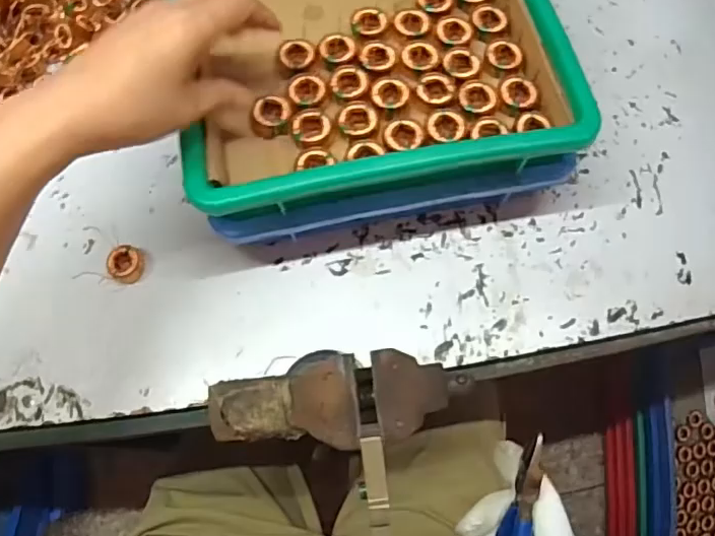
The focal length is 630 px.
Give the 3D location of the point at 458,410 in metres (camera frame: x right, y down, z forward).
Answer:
(0.108, 0.146, 0.636)

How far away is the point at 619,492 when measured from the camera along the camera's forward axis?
3.206ft

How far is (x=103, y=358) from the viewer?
426 millimetres

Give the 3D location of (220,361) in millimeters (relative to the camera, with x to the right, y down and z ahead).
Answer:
(-93, 64, 418)

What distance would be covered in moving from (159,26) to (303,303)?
21.9cm

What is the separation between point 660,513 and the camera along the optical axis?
81.1cm

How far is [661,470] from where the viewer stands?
818 mm

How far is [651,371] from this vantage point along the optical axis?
2.977ft

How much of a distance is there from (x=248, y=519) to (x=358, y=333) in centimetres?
27.5

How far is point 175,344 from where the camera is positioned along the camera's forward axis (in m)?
0.424

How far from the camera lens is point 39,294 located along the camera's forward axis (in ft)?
1.448

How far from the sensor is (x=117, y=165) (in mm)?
475

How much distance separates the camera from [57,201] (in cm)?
46.7

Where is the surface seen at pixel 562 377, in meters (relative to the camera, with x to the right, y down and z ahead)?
(0.383, 0.194, 1.101)
